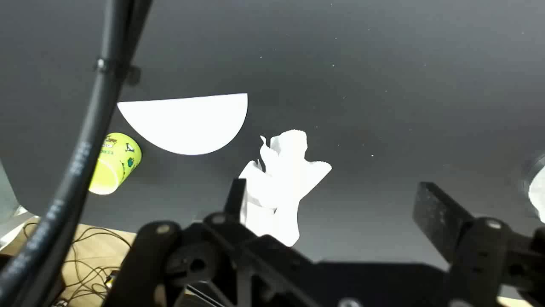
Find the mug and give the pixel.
121,160
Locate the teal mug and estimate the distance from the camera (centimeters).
I don't see the teal mug anywhere in the frame.
